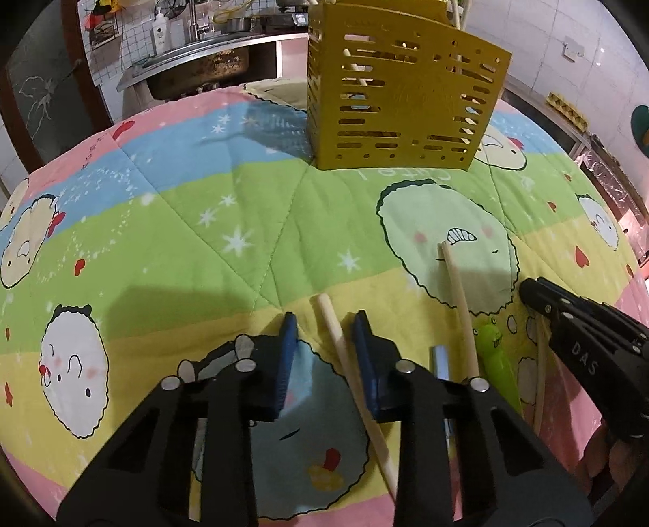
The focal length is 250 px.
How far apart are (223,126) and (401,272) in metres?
0.213

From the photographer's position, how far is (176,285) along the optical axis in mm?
128

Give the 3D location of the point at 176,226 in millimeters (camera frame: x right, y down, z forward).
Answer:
(-101, -22, 149)

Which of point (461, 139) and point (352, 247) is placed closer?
point (352, 247)

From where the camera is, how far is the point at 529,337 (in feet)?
0.391

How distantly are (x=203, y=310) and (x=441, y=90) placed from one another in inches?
8.38

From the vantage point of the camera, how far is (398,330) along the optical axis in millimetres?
121

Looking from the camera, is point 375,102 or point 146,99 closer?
point 375,102

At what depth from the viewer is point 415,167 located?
197mm

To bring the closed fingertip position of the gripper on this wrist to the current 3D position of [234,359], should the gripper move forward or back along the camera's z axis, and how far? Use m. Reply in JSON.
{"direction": "back", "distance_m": 0.020}

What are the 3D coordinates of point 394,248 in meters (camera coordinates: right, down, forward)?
(0.042, -0.006, 0.146)

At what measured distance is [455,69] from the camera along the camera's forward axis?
0.399 feet

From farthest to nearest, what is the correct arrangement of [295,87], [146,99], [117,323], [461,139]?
1. [146,99]
2. [295,87]
3. [461,139]
4. [117,323]

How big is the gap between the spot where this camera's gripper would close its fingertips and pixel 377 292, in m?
0.033

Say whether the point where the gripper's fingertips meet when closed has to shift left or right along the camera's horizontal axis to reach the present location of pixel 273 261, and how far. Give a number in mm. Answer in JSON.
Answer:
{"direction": "left", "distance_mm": 28}

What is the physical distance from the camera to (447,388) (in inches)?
2.72

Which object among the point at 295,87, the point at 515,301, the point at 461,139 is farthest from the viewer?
the point at 295,87

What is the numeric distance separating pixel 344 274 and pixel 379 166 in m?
0.107

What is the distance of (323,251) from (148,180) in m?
0.167

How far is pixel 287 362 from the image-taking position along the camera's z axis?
86 millimetres

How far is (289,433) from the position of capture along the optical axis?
3.63 inches

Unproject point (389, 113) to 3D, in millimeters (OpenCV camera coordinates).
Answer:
(46, -103, 153)

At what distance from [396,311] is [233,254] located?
0.319 ft

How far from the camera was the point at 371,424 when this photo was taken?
9.4 centimetres

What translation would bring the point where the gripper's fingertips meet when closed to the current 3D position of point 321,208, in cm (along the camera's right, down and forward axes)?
(-0.1, -6.7, 3.0)

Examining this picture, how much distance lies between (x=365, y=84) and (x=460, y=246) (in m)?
0.124
